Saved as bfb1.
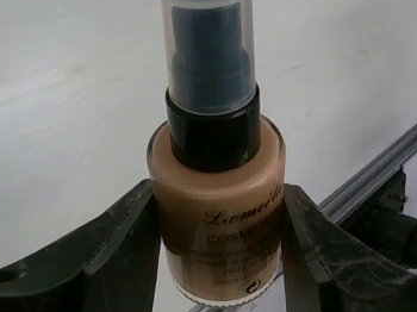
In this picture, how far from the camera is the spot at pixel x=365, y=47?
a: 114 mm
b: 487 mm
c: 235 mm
b: 487 mm

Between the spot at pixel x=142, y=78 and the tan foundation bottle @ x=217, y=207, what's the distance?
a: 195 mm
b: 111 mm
a: 195 mm

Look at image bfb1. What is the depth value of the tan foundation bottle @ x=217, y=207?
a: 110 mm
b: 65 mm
a: 110 mm

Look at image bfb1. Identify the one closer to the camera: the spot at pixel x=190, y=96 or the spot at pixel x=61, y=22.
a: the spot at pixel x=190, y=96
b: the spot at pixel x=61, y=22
a: the spot at pixel x=190, y=96

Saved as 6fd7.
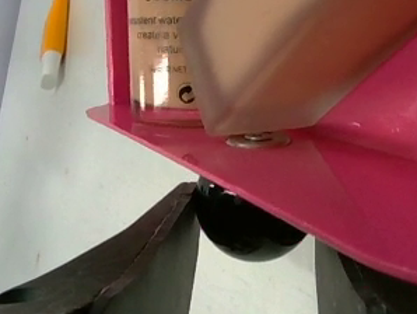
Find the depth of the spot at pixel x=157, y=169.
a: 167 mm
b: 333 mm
b: 333 mm

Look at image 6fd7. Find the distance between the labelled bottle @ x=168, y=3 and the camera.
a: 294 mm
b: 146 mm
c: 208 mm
b: 146 mm

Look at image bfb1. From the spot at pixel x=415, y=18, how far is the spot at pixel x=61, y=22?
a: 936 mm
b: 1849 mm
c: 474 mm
c: 474 mm

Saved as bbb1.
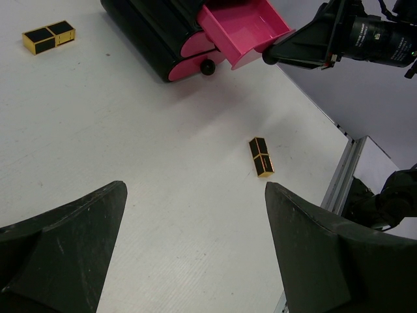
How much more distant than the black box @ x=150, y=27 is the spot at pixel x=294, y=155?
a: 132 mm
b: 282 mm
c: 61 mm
a: 132 mm

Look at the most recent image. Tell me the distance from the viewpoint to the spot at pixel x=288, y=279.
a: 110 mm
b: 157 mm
a: 110 mm

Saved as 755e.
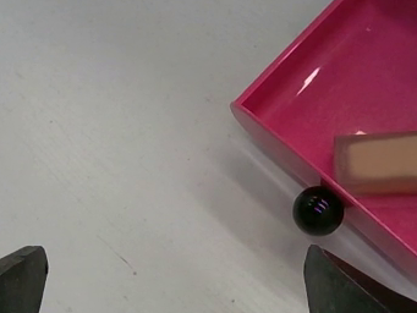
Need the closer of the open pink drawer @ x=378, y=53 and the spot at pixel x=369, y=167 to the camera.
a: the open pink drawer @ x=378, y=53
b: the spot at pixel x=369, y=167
b: the spot at pixel x=369, y=167

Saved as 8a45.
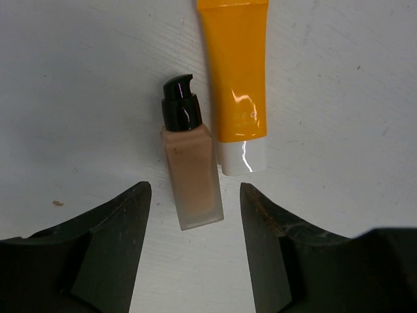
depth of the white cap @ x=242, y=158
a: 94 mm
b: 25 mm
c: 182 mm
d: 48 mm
c: 182 mm

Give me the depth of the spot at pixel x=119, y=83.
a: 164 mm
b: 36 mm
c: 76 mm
a: 164 mm

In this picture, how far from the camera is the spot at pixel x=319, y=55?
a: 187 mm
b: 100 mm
a: 187 mm

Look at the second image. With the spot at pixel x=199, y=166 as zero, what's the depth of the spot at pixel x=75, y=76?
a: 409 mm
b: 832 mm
a: 409 mm

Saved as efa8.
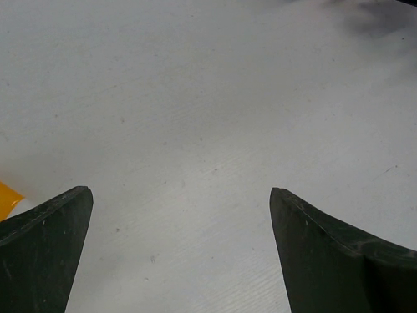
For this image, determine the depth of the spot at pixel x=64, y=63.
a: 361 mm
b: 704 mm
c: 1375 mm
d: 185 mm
a: 361 mm

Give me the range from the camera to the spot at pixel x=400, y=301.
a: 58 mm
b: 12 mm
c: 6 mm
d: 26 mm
a: 58 mm

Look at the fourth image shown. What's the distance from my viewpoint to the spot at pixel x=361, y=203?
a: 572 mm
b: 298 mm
b: 298 mm

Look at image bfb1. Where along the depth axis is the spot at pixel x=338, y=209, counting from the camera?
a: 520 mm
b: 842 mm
a: 520 mm

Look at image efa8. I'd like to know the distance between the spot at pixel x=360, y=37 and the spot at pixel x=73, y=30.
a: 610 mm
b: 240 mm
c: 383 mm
c: 383 mm

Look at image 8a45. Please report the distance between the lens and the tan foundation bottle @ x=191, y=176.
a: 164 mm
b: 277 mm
a: 164 mm

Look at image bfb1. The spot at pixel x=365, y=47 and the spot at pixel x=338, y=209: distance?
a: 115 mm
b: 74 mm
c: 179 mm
c: 179 mm

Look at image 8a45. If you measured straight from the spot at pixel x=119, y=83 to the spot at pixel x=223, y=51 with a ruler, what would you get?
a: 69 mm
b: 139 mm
a: 69 mm

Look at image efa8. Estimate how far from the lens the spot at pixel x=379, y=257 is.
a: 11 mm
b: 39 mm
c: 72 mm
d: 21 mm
c: 72 mm

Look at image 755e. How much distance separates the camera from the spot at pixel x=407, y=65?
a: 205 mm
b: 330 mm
b: 330 mm

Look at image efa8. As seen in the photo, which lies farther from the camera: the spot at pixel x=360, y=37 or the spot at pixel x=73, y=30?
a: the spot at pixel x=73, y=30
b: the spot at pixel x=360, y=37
b: the spot at pixel x=360, y=37

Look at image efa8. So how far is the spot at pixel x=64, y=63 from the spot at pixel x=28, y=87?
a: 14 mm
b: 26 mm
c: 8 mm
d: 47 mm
d: 47 mm

